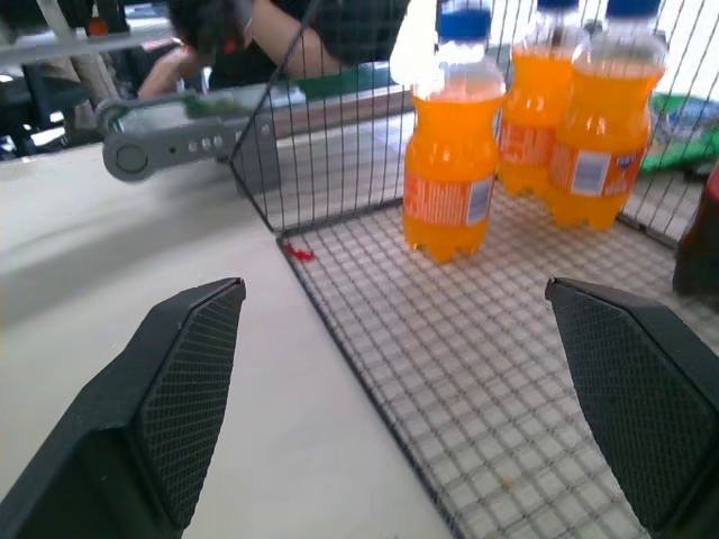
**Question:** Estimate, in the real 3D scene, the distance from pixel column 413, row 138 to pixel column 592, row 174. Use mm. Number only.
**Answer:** 139

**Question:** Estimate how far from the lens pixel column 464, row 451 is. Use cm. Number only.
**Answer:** 21.1

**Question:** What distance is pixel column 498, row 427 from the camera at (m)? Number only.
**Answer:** 0.220

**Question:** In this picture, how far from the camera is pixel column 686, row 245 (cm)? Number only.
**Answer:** 26.6

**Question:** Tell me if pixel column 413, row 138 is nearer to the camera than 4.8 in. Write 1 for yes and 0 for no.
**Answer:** 0

